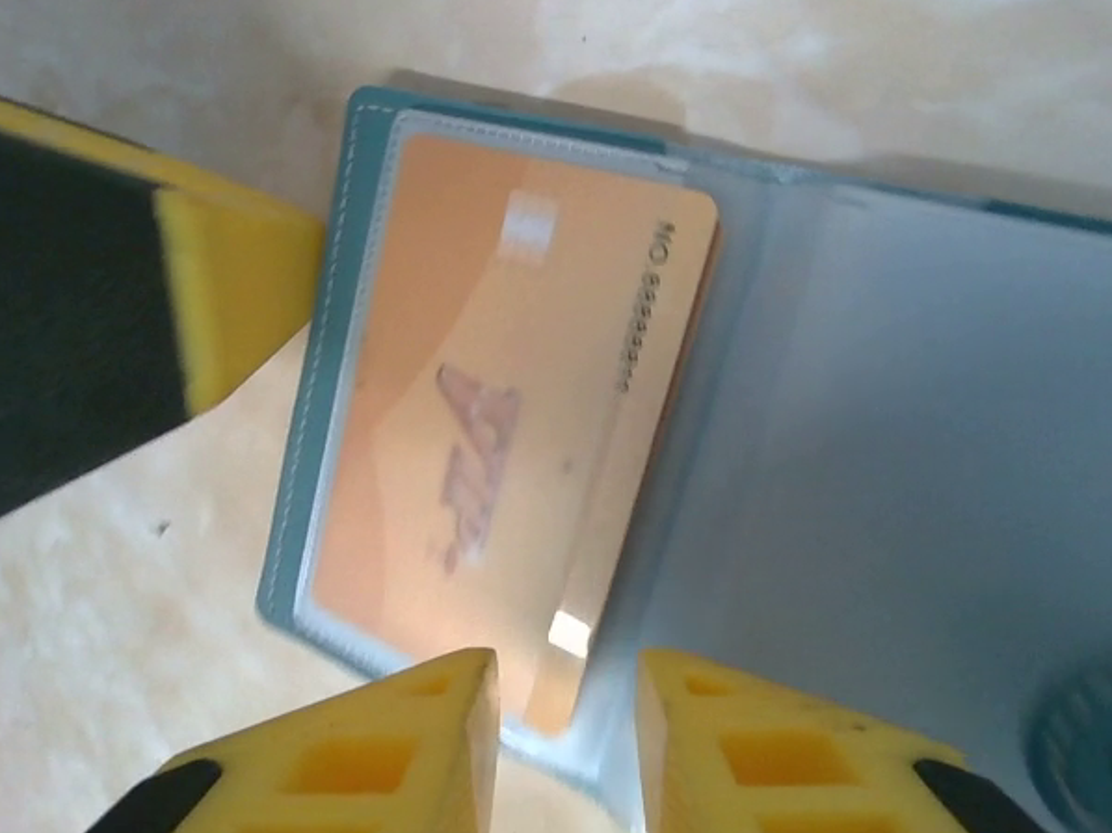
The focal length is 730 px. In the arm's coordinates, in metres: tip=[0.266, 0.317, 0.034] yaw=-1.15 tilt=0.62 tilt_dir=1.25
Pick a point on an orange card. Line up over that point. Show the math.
Orange card: at (508, 400)
Where the gripper would land: (637, 628)
Error right in the image ≈ -0.018 m
Error up in the image ≈ 0.035 m
Image right, in the arm's axes = (cos(yaw), sin(yaw)) = (cos(-1.15), sin(-1.15)) = (0.408, -0.913)
Image up, in the arm's axes = (-sin(yaw), cos(yaw)) = (0.913, 0.408)
Move = error right × image right + error up × image up = -0.018 × (0.408, -0.913) + 0.035 × (0.913, 0.408) = (0.025, 0.031) m
Goal = tip + move = (0.266, 0.317) + (0.025, 0.031) = (0.291, 0.348) m
Length of the move = √(0.025² + 0.031²) = 0.040 m
Already lined up (within 0.02 m)? 0.040 ≥ 0.02, so no
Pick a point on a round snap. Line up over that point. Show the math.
Round snap: at (1103, 744)
Where the gripper would land: (637, 628)
Error right in the image ≈ 0.059 m
Error up in the image ≈ -0.002 m
Image right, in the arm's axes = (cos(yaw), sin(yaw)) = (cos(-1.15), sin(-1.15)) = (0.408, -0.913)
Image up, in the arm's axes = (-sin(yaw), cos(yaw)) = (0.913, 0.408)
Move = error right × image right + error up × image up = 0.059 × (0.408, -0.913) + (-0.002) × (0.913, 0.408) = (0.022, -0.055) m
Goal = tip + move = (0.266, 0.317) + (0.022, -0.055) = (0.288, 0.262) m
Length of the move = √(0.022² + (-0.055)²) = 0.059 m
Already lined up (within 0.02 m)? 0.059 ≥ 0.02, so no
